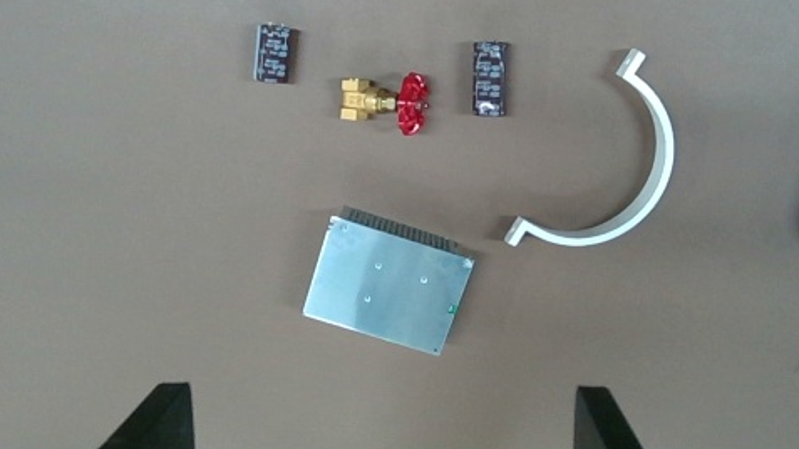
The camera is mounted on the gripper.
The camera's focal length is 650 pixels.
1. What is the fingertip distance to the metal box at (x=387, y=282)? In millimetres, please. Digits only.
409
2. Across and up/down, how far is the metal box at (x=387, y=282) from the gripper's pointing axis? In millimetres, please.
left: 22, down: 66
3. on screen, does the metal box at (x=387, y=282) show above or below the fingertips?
above
